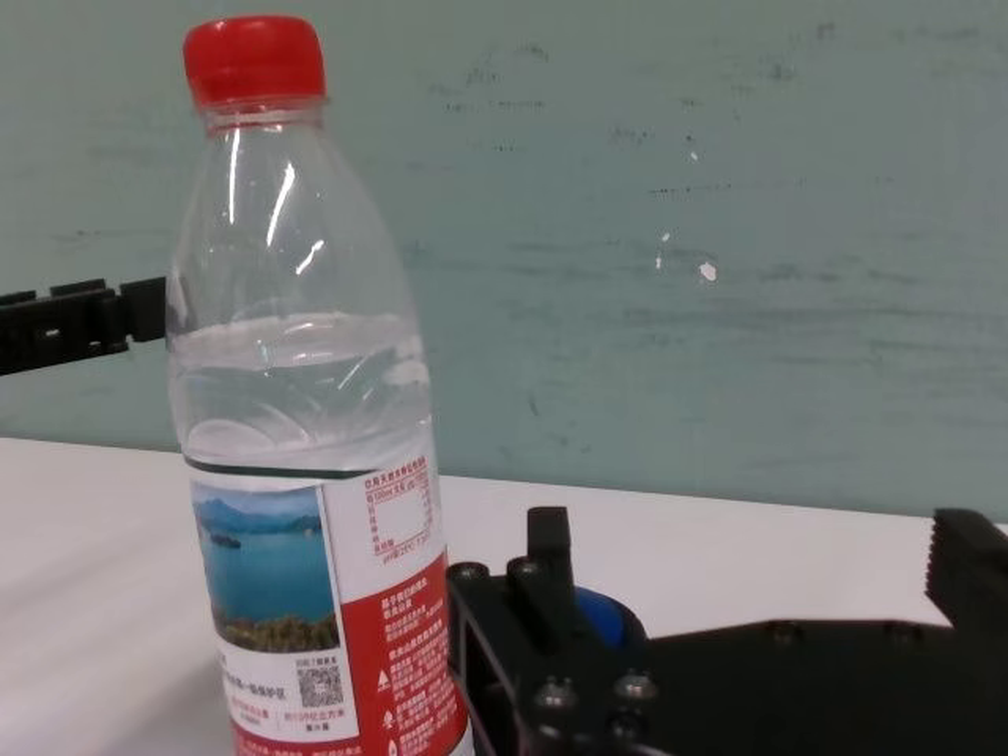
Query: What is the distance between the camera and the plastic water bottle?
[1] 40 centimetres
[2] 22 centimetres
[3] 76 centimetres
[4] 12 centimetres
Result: [2] 22 centimetres
